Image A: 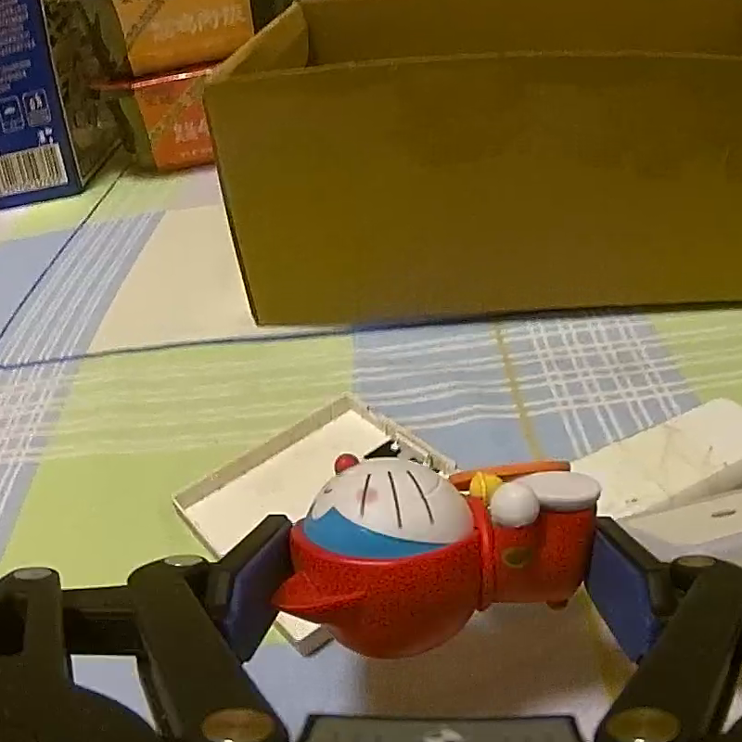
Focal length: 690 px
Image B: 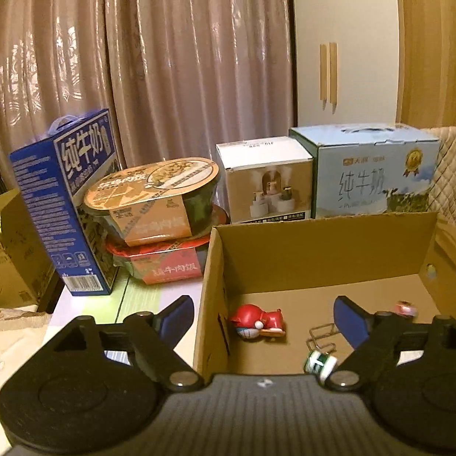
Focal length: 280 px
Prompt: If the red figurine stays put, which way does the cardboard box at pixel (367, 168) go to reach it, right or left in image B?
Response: left

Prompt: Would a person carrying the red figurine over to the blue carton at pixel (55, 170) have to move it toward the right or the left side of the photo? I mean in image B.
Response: left

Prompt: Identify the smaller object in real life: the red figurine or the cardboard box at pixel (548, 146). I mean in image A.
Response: the red figurine

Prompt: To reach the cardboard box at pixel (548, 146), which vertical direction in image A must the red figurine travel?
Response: up

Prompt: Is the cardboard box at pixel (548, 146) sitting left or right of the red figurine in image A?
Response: right

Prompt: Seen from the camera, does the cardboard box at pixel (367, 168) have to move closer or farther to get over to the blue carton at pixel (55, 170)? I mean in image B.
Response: closer

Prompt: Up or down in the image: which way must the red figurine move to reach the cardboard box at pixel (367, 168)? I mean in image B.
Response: up

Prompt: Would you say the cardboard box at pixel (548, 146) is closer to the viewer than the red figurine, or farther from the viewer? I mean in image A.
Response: farther

